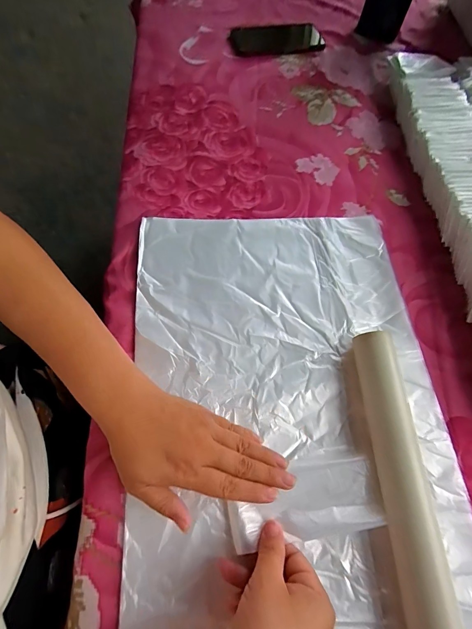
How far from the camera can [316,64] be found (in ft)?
1.72

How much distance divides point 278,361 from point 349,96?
463mm

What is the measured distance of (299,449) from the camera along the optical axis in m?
0.30

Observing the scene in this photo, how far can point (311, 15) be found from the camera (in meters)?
0.58

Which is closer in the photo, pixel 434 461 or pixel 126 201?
pixel 434 461

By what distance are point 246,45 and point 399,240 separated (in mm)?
425

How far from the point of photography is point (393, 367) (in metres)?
0.29

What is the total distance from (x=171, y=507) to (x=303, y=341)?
0.660 feet

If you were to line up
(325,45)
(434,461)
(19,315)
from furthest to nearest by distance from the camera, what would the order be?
(325,45)
(434,461)
(19,315)

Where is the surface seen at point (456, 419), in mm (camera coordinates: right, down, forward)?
(224, 107, 318)

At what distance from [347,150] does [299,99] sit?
0.12m

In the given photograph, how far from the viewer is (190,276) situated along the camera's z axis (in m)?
0.37

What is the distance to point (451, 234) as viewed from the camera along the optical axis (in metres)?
0.40

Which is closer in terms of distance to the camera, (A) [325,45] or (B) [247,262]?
(B) [247,262]

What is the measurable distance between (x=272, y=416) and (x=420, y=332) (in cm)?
19.9

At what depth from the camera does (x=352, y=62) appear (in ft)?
1.75

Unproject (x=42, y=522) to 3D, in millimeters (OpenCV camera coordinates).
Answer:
(-173, 186, 281)

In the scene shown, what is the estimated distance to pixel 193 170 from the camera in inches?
17.03

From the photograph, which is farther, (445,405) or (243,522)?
(445,405)

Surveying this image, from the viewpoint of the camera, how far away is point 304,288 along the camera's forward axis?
37.1cm

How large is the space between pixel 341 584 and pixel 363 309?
0.26 m

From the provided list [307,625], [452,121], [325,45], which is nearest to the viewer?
[307,625]

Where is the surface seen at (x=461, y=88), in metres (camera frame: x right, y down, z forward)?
(0.340, -0.342, 0.474)
